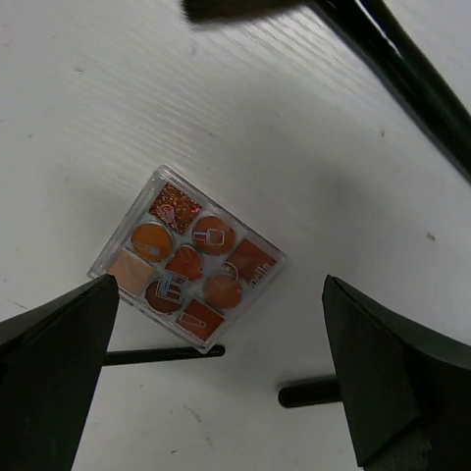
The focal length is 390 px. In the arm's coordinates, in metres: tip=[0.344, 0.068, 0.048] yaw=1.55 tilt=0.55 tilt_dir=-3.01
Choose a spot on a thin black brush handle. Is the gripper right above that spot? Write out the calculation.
Thin black brush handle: at (363, 24)
Going straight down, the gripper lands at: (228, 255)
Gap right in the image ~ 0.049 m
Gap up in the image ~ 0.093 m
Image right, in the arm's axes = (cos(yaw), sin(yaw)) = (cos(1.55), sin(1.55)) = (0.021, 1.000)
Image up, in the arm's axes = (-sin(yaw), cos(yaw)) = (-1.000, 0.021)
Move = gap right * image right + gap up * image up = 0.049 * (0.021, 1.000) + 0.093 * (-1.000, 0.021) = (-0.092, 0.051) m
Target = tip + move = (0.344, 0.068) + (-0.092, 0.051) = (0.252, 0.119) m
Length of the move = sqrt((-0.092)**2 + 0.051**2) = 0.105 m
Lined up (within 0.02 m)? 0.105 >= 0.02, so no
